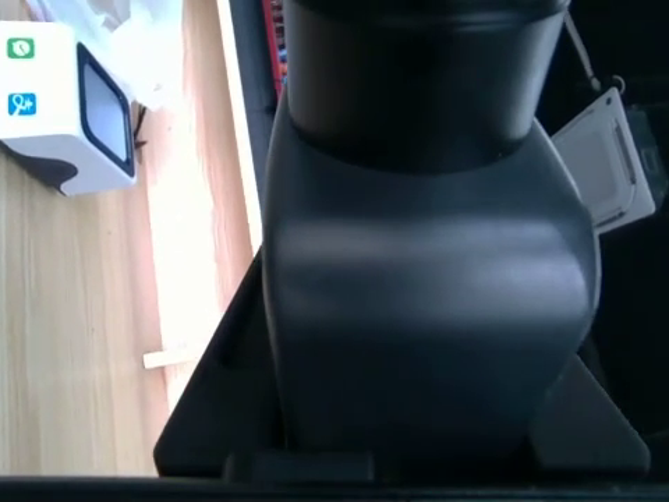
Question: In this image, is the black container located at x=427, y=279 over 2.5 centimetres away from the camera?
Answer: yes

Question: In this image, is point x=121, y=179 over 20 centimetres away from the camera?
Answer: yes

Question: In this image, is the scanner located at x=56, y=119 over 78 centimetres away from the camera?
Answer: no

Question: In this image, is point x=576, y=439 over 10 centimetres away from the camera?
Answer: no

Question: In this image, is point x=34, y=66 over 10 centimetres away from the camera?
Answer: yes

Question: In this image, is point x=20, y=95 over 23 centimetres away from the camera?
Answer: yes

